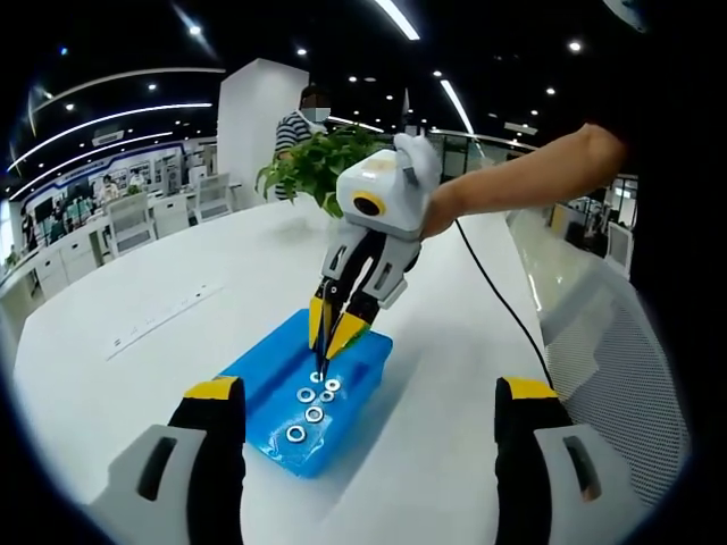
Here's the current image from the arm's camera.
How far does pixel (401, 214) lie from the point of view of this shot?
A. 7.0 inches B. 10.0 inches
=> A
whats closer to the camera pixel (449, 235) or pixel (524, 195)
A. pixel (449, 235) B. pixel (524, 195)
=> B
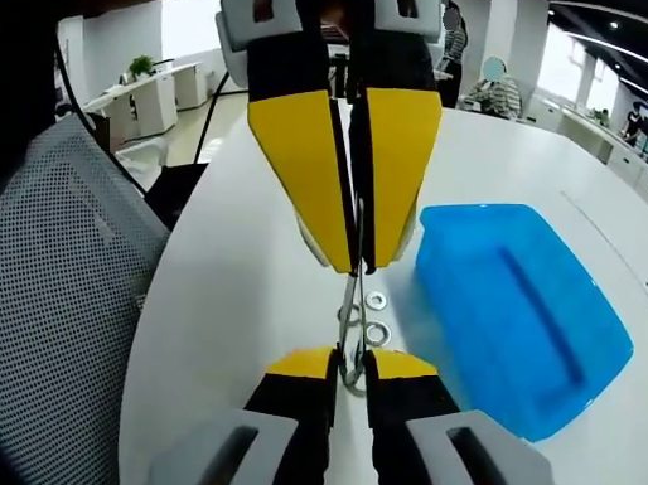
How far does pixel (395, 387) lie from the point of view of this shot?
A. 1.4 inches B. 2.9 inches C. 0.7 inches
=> B
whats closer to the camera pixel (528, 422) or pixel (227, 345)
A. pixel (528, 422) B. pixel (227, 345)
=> A
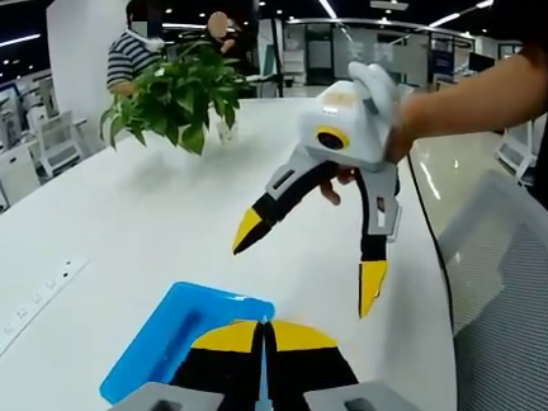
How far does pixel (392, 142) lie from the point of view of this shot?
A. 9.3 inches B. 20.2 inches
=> A
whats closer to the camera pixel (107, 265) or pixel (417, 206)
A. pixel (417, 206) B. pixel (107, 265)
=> B
